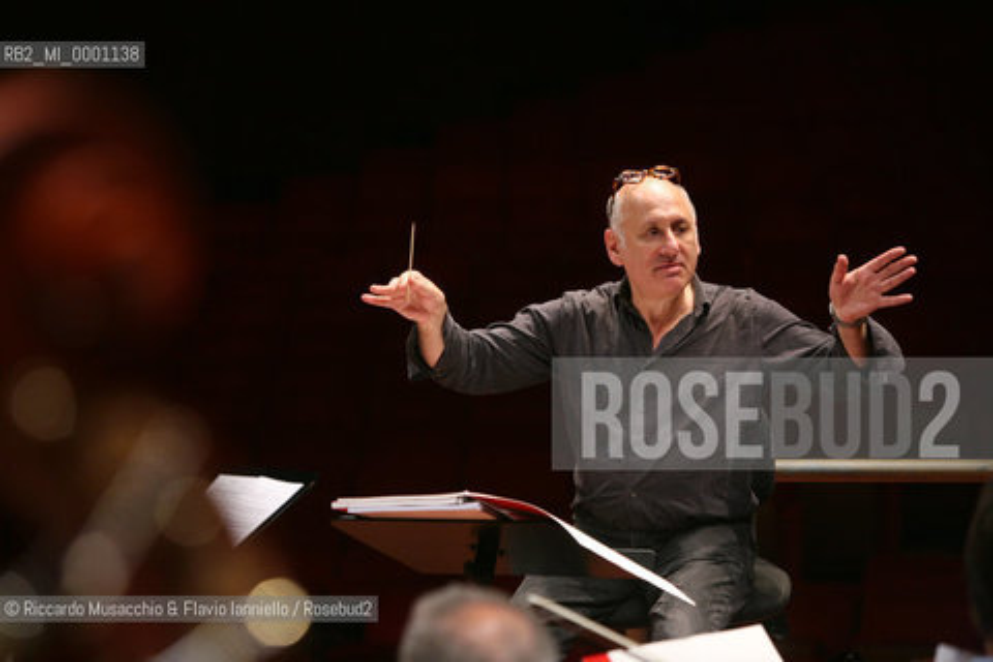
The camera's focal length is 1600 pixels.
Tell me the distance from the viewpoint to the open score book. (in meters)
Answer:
About 2.57 m
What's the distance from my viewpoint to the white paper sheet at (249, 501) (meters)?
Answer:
About 2.74 m
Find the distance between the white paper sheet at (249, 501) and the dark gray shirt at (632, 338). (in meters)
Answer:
About 0.83 m
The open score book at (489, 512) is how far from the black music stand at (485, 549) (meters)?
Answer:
About 0.16 m
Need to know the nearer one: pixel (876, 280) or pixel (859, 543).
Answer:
Pixel (876, 280)
